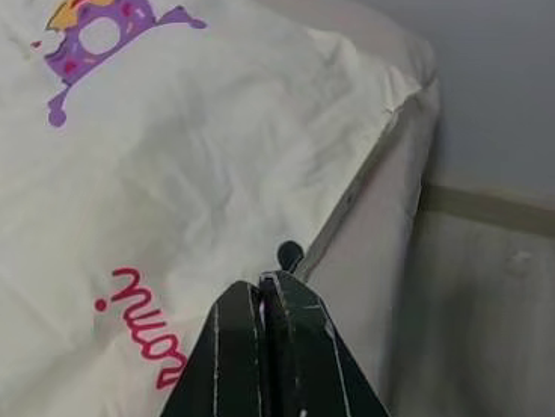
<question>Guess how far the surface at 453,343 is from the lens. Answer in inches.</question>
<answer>about 32.6 in</answer>
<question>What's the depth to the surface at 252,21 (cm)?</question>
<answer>about 42.3 cm</answer>
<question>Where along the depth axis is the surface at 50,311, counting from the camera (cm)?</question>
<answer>about 32.4 cm</answer>
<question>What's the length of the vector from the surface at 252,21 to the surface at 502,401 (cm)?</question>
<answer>about 60.8 cm</answer>
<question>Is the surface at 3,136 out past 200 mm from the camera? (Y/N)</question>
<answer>Y</answer>
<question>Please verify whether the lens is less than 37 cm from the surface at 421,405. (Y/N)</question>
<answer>N</answer>
